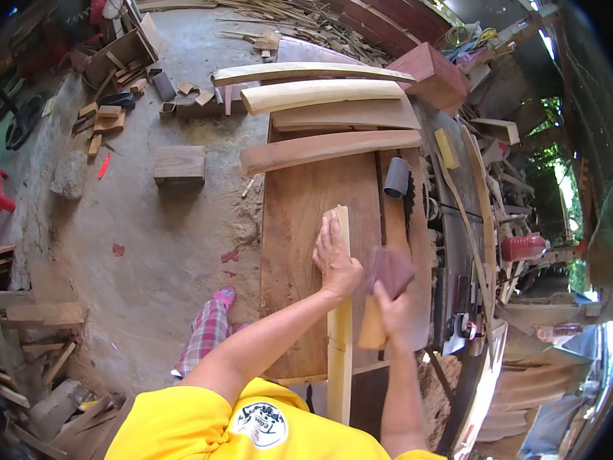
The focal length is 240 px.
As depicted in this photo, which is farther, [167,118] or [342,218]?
[167,118]

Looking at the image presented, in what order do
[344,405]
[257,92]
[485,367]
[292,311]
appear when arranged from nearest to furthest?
[292,311] → [344,405] → [257,92] → [485,367]

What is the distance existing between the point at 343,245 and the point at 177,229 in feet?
3.499

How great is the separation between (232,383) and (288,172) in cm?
40.4

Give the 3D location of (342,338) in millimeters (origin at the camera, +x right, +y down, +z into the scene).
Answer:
(70, 204, 408)

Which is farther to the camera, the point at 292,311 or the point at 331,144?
the point at 331,144

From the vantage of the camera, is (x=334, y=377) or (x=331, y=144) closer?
(x=334, y=377)

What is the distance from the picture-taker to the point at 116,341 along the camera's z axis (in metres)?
0.901

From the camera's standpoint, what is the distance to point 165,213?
1133 mm

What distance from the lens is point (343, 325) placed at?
40.8 cm

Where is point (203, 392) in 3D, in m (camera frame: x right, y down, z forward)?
(-0.097, 0.155, 0.169)

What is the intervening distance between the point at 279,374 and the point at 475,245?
2.805ft

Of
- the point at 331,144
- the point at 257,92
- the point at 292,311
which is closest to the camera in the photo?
the point at 292,311

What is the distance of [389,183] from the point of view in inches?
22.36

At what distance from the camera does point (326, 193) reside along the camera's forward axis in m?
0.512

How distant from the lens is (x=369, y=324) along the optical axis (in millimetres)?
417

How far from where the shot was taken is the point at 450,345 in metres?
0.695

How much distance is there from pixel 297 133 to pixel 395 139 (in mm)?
298

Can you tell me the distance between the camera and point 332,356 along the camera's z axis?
1.434ft

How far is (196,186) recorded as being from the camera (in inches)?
47.94

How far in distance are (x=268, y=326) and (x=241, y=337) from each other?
0.042 m

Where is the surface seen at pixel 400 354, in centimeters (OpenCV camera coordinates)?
(16.8, 21.8, 34.9)

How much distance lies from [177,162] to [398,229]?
107.4 cm
